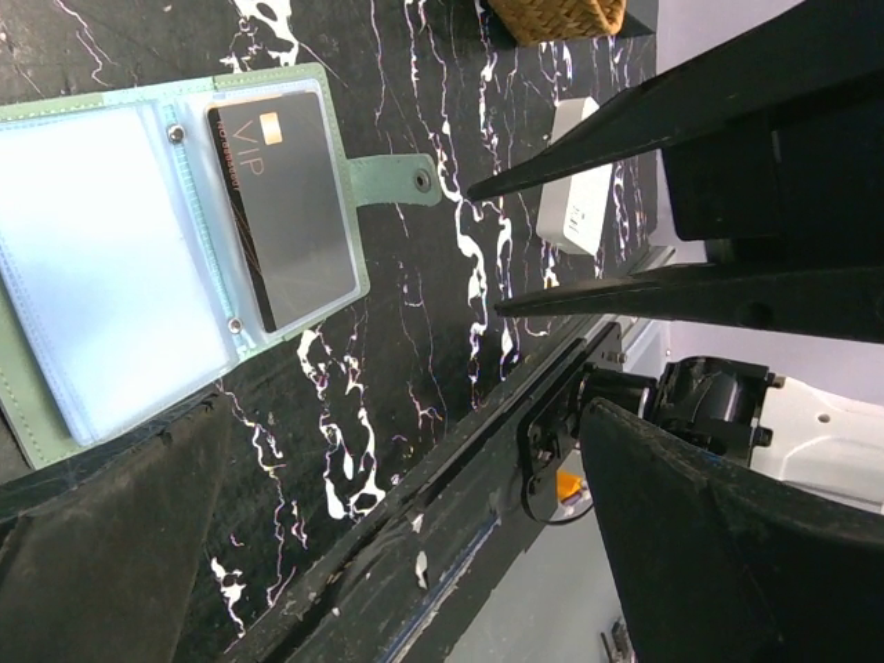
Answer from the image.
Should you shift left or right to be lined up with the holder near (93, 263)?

left

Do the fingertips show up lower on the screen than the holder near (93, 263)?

yes

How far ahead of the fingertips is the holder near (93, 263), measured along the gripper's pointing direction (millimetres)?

50

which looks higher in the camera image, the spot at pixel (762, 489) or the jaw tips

the jaw tips

